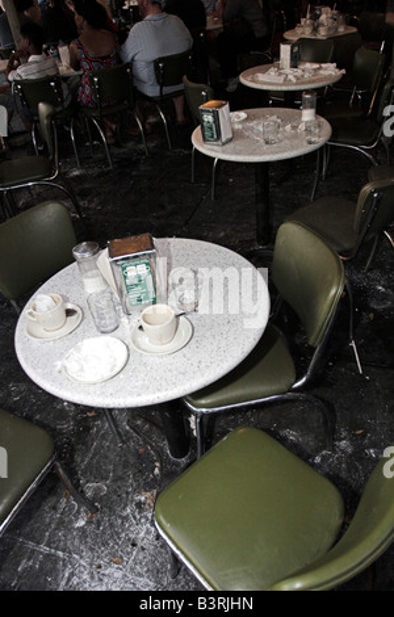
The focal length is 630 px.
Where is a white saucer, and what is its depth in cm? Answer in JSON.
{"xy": [96, 360], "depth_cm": 143.3}
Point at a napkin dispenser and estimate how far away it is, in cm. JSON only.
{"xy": [134, 271], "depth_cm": 147.5}
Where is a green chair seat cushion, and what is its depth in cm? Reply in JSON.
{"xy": [248, 513], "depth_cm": 138.0}
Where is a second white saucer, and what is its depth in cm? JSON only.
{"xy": [170, 345], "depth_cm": 144.6}
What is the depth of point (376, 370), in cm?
212.4
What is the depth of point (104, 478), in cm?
189.0
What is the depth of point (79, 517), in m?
1.791
